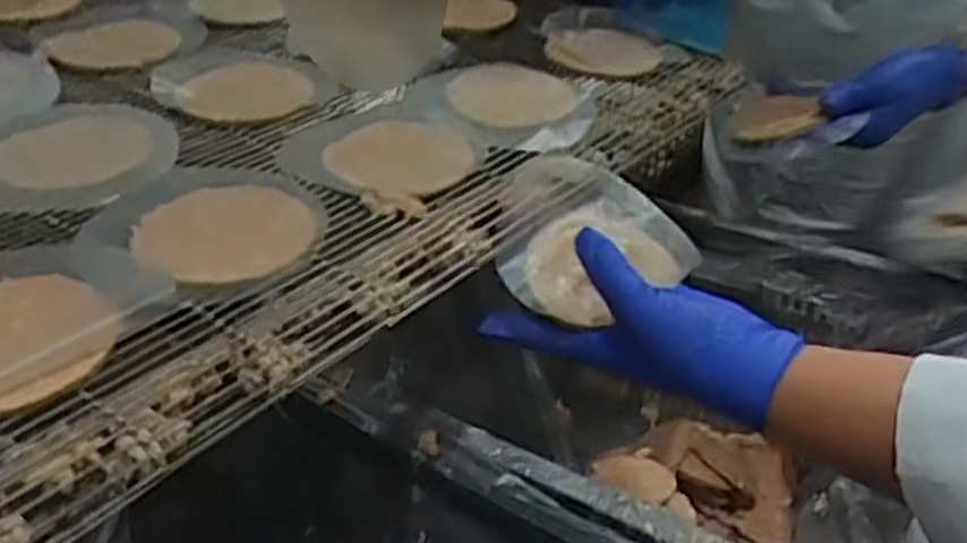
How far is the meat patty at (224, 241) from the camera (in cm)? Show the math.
Edge pixels: (129, 246), (319, 225)
True span ≈ 9.5 cm
Span in the image = √((319 - 129)² + (246 - 225)²) = 191 px
Focal length ≈ 900 px
Distance = focal length × true span / span in the image = 900 × 9.5 / 191 = 44.8 cm
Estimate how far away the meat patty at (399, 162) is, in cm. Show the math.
Edge pixels: (323, 151), (475, 166)
True span ≈ 9.0 cm
Span in the image = √((475 - 323)² + (166 - 151)²) = 153 px
Distance = focal length × true span / span in the image = 900 × 9.0 / 153 = 52.9 cm
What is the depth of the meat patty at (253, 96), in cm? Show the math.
Edge pixels: (175, 91), (314, 91)
True span ≈ 9.1 cm
Span in the image = 314 - 175 = 139 px
Distance = focal length × true span / span in the image = 900 × 9.1 / 139 = 58.9 cm
